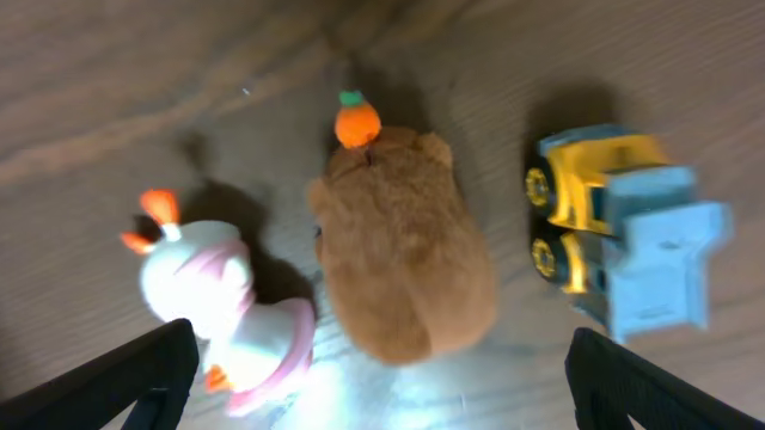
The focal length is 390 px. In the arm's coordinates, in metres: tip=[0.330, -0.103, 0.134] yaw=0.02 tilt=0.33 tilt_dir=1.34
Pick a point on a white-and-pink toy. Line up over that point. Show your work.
White-and-pink toy: pixel (221, 303)
Going straight down, the gripper lands at: (365, 278)
Error right in the picture ≈ -0.070 m
Error up in the picture ≈ -0.022 m
Picture right, in the arm's axes = (cos(yaw), sin(yaw)) = (cos(0.02), sin(0.02)) = (1.000, 0.020)
Picture up, in the arm's axes = (-sin(yaw), cos(yaw)) = (-0.020, 1.000)
Move = error right × picture right + error up × picture up = -0.070 × (1.000, 0.020) + (-0.022) × (-0.020, 1.000) = (-0.070, -0.023) m
Target = tip + move = (0.330, -0.103) + (-0.070, -0.023) = (0.260, -0.126) m
Distance to move = √((-0.070)² + (-0.023)²) = 0.074 m
Already lined up (within 0.02 m)? 0.074 ≥ 0.02, so no
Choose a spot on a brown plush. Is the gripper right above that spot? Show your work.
Brown plush: pixel (404, 258)
Going straight down, the gripper lands at: (365, 278)
Error right in the picture ≈ 0.015 m
Error up in the picture ≈ 0.010 m
Picture right, in the arm's axes = (cos(yaw), sin(yaw)) = (cos(0.02), sin(0.02)) = (1.000, 0.020)
Picture up, in the arm's axes = (-sin(yaw), cos(yaw)) = (-0.020, 1.000)
Move = error right × picture right + error up × picture up = 0.015 × (1.000, 0.020) + 0.010 × (-0.020, 1.000) = (0.015, 0.010) m
Target = tip + move = (0.330, -0.103) + (0.015, 0.010) = (0.345, -0.093) m
Distance to move = √(0.015² + 0.010²) = 0.018 m
Lined up (within 0.02 m)? 0.018 < 0.02, so yes
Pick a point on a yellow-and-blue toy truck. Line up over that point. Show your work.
Yellow-and-blue toy truck: pixel (622, 239)
Going straight down, the gripper lands at: (365, 278)
Error right in the picture ≈ 0.113 m
Error up in the picture ≈ 0.016 m
Picture right, in the arm's axes = (cos(yaw), sin(yaw)) = (cos(0.02), sin(0.02)) = (1.000, 0.020)
Picture up, in the arm's axes = (-sin(yaw), cos(yaw)) = (-0.020, 1.000)
Move = error right × picture right + error up × picture up = 0.113 × (1.000, 0.020) + 0.016 × (-0.020, 1.000) = (0.113, 0.018) m
Target = tip + move = (0.330, -0.103) + (0.113, 0.018) = (0.443, -0.085) m
Distance to move = √(0.113² + 0.018²) = 0.114 m
Already lined up (within 0.02 m)? 0.114 ≥ 0.02, so no
